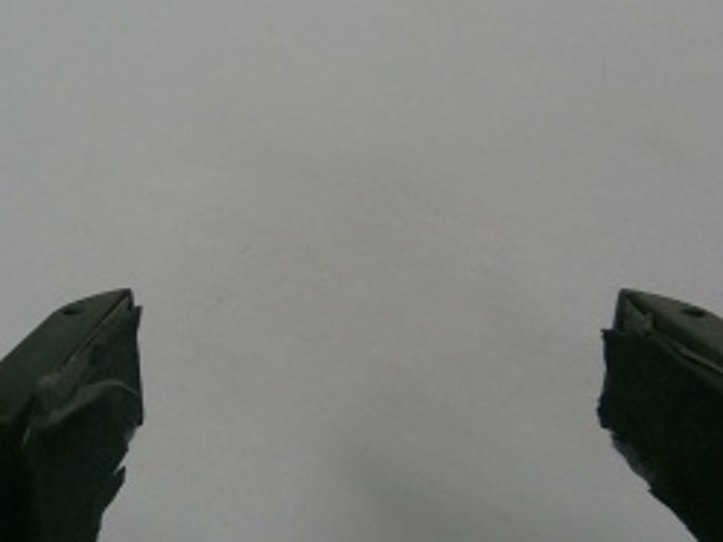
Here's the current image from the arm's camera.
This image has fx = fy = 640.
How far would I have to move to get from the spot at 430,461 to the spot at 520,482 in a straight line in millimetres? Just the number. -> 22
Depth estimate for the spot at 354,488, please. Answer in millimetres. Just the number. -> 147
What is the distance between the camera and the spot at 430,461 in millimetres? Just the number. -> 151
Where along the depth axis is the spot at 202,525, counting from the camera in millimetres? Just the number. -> 140
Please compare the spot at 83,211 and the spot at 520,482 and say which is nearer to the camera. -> spot at 520,482
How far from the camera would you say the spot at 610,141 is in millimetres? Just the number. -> 208
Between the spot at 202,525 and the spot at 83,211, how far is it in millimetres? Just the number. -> 96
